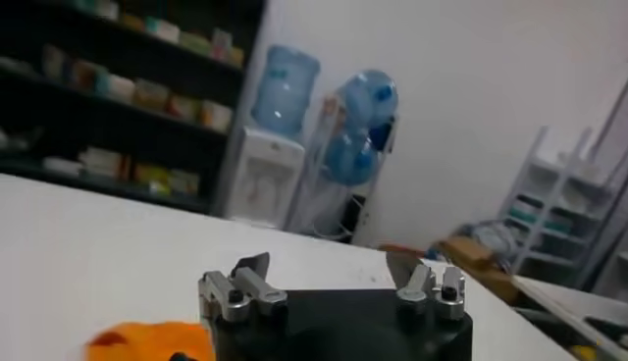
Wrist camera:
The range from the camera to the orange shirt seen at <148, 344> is 0.3 m.
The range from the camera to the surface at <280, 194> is 1.6 m.
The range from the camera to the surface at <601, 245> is 2.6 m.
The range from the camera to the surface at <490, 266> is 2.2 m.
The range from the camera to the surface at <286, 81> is 1.5 m.
